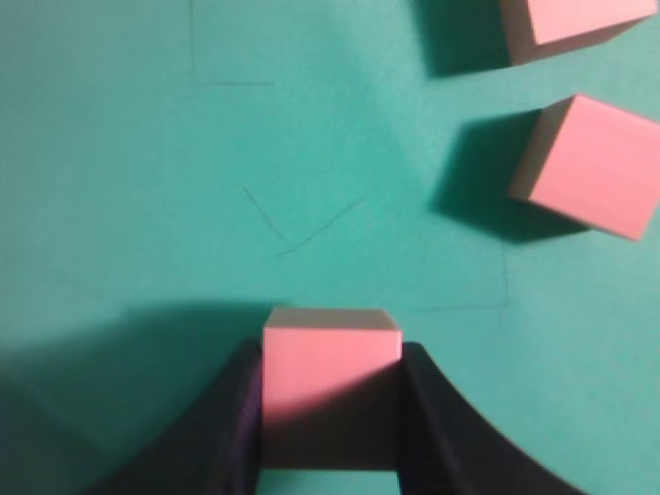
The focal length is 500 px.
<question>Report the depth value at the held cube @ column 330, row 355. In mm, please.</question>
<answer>108 millimeters.</answer>
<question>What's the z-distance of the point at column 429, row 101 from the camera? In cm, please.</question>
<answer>16.3 centimeters.</answer>
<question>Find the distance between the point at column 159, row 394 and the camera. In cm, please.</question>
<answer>18.6 centimeters.</answer>
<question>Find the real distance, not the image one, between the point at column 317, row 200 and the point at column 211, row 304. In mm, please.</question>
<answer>53 millimeters.</answer>
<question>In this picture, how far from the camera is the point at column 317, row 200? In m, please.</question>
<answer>0.171 meters.</answer>
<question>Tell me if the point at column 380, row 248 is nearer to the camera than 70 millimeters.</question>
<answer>No.</answer>
